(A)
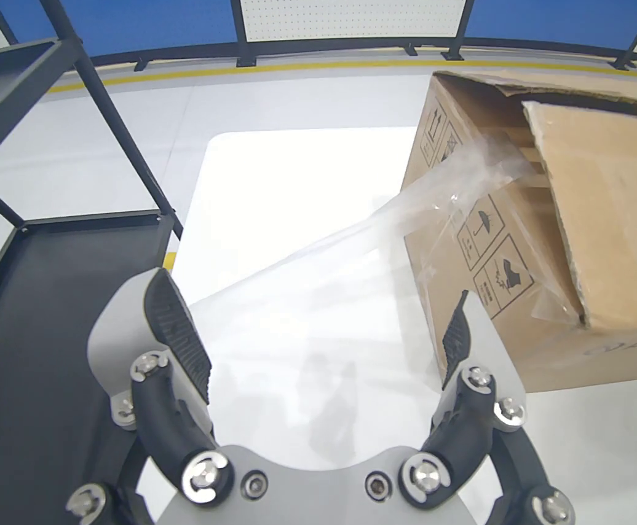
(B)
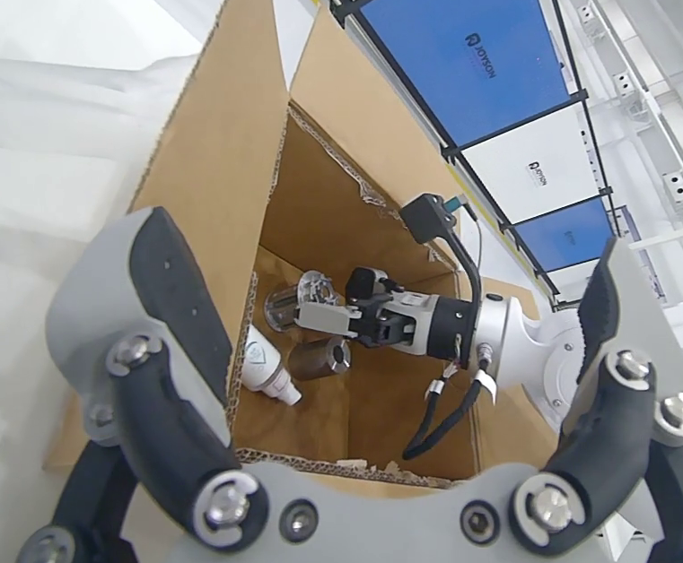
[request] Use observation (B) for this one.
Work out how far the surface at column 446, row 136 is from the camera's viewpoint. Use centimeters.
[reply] Approximately 318 cm.
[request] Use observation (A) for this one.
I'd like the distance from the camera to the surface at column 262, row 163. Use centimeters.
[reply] 45 cm.
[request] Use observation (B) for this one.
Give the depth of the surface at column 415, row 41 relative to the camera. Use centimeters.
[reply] Roughly 245 cm from the viewpoint.
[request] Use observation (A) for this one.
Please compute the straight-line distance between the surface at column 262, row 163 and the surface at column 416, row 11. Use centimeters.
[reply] It comes to 224 cm.
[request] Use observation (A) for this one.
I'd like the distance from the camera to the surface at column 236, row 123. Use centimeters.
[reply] The depth is 167 cm.
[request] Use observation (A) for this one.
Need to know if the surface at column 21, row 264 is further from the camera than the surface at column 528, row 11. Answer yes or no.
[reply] No
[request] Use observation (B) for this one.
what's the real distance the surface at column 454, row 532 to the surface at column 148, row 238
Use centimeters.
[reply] Best guess: 8 cm.
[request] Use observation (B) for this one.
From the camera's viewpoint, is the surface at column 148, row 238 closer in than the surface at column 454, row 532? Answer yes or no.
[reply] No
